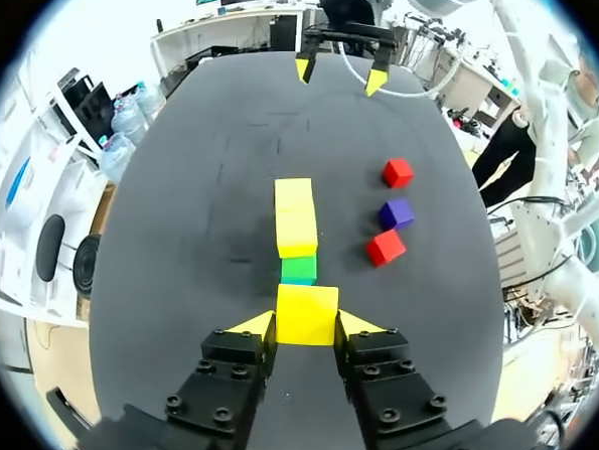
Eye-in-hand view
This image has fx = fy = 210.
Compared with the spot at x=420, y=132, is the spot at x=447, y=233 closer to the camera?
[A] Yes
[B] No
[A]

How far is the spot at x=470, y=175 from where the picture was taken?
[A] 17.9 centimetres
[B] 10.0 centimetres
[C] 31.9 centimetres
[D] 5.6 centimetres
[C]

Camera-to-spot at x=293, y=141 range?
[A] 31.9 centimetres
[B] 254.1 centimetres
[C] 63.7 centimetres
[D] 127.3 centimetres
[A]

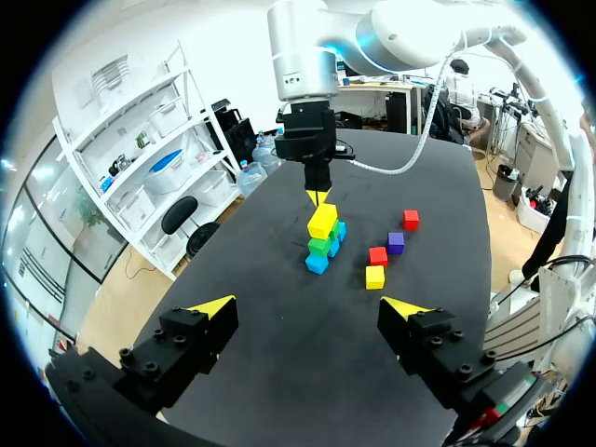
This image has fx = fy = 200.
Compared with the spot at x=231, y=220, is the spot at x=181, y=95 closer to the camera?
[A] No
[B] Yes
[A]

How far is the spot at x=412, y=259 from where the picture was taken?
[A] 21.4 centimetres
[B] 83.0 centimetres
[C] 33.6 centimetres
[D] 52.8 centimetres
[C]

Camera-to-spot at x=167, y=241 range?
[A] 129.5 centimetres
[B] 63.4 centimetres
[A]

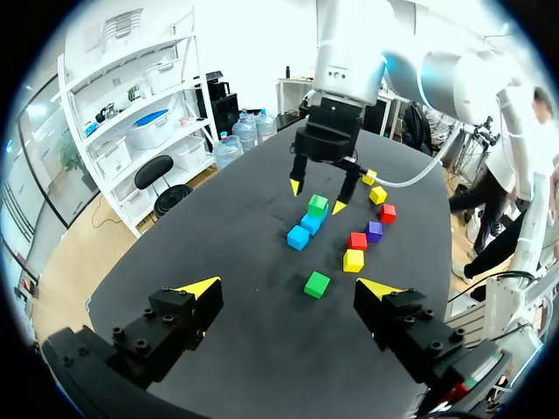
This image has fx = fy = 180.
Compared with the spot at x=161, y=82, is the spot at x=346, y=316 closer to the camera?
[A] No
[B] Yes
[B]

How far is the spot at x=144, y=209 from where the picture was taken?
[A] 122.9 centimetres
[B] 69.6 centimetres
[A]

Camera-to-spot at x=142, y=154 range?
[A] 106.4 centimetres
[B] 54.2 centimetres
[A]

